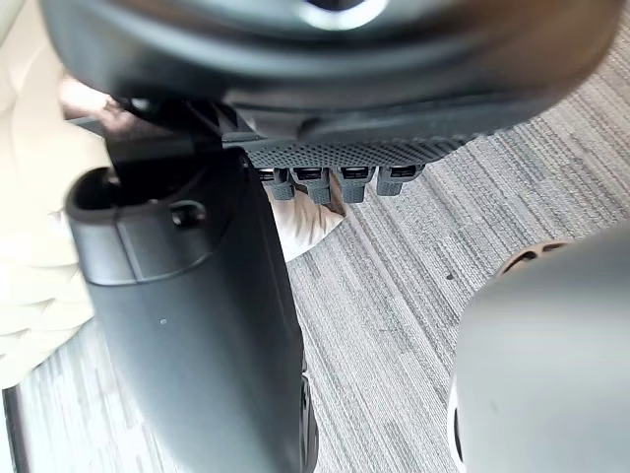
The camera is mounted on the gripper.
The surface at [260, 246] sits 6.2 cm from the camera.
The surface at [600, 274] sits 4.8 cm from the camera.
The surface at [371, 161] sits 9.4 cm from the camera.
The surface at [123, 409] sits 97.6 cm from the camera.
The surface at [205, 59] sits 4.6 cm from the camera.
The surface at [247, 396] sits 6.2 cm from the camera.
